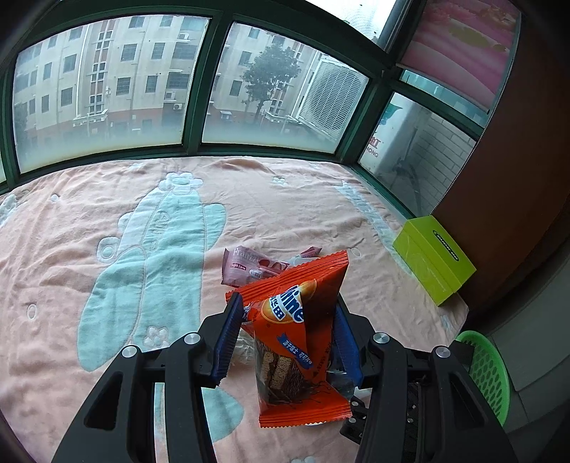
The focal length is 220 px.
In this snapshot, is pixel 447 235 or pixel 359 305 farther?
pixel 447 235

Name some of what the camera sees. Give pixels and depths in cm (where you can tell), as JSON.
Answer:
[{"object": "pink blanket", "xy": [107, 221], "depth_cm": 29.9}, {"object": "green trash basket", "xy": [487, 374]}, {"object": "orange snack wrapper", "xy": [295, 342], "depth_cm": 9.6}]

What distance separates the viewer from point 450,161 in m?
0.934

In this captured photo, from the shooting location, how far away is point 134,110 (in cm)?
38.8

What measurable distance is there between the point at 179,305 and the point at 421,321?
0.437 meters

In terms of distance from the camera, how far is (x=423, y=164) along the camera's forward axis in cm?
107.9

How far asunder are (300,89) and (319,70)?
0.097m

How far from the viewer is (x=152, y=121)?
1.440 ft

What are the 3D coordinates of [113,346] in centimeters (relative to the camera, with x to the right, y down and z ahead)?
(-20.7, 12.6, 18.3)

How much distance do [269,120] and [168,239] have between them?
508 millimetres

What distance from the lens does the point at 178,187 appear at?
1.397 ft

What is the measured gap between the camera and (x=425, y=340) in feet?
1.082

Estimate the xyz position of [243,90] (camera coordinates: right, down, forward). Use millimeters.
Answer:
(-115, -430, 504)

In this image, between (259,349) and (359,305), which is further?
(359,305)

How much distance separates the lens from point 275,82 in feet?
1.721

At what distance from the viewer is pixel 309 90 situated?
0.595 meters

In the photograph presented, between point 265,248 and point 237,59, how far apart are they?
501 mm

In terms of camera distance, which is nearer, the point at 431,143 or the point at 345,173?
the point at 345,173
